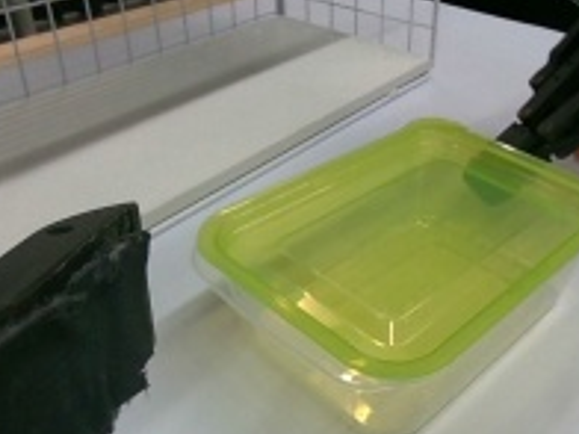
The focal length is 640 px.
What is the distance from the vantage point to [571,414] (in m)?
0.223

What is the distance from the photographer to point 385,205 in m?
0.299

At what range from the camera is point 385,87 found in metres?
0.445

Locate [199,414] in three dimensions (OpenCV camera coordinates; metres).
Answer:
(-0.031, 0.070, 0.236)

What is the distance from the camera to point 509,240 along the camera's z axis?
281 millimetres

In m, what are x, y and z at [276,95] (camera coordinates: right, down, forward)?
(-0.007, -0.079, 0.426)

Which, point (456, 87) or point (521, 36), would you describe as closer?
point (456, 87)

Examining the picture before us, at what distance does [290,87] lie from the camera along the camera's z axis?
0.437 meters

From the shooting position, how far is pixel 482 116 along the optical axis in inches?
16.88

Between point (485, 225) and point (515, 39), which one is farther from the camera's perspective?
point (515, 39)

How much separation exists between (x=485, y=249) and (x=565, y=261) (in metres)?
0.067

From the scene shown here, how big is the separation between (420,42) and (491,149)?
28.7cm

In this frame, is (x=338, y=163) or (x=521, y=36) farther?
(x=521, y=36)

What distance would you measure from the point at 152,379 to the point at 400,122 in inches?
9.75

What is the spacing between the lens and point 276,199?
0.867ft

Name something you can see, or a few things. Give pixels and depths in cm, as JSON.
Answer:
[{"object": "lid", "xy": [409, 234], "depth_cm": 30.4}]

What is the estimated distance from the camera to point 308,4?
1.938ft

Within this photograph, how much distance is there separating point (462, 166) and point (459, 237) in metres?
0.034
